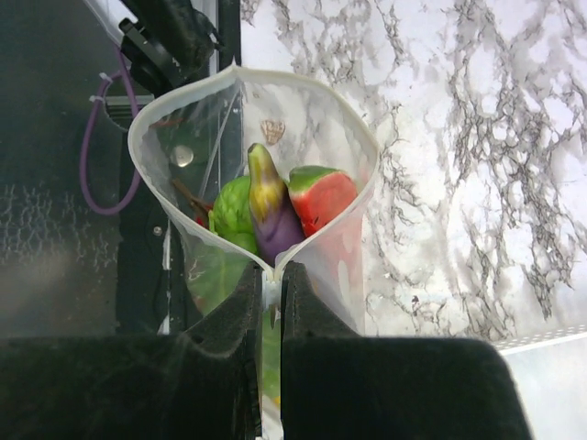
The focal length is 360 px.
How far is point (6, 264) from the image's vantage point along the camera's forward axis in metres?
0.430

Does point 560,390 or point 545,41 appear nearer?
point 560,390

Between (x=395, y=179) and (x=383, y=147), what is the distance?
0.048 m

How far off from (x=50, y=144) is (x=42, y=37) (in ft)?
0.531

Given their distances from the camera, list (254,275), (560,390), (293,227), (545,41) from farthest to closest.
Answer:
(545,41)
(560,390)
(293,227)
(254,275)

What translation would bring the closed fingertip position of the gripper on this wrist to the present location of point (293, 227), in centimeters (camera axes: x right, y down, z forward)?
(0.4, -1.6, 7.3)

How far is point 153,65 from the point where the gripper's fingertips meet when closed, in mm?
308

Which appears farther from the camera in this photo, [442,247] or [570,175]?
[570,175]

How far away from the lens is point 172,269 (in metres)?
0.439

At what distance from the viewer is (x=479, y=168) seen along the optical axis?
489 millimetres

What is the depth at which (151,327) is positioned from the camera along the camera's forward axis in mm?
424

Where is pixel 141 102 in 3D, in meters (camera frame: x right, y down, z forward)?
(-0.205, -0.159, 0.473)

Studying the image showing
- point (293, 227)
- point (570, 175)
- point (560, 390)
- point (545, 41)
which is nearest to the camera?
point (293, 227)

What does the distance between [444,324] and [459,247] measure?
10.0cm

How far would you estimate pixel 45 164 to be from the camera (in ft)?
1.497

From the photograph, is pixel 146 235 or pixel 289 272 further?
pixel 146 235

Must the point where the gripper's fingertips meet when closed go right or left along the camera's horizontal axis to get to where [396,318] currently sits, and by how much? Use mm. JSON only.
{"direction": "right", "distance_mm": 130}

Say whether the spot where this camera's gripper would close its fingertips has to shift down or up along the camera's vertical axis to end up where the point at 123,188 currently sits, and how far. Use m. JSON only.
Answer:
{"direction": "up", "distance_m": 0.063}

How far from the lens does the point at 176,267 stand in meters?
0.440

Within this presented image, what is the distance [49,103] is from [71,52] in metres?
0.079

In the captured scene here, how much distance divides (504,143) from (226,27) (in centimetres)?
43.0

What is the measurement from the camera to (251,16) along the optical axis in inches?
20.48

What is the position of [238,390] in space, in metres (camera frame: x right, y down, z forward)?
(-0.008, 0.025, 0.053)

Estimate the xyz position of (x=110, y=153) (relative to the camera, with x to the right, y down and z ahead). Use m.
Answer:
(-0.241, -0.090, 0.463)

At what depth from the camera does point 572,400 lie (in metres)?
0.430

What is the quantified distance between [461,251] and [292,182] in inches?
13.24

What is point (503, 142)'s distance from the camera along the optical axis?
49.9 cm
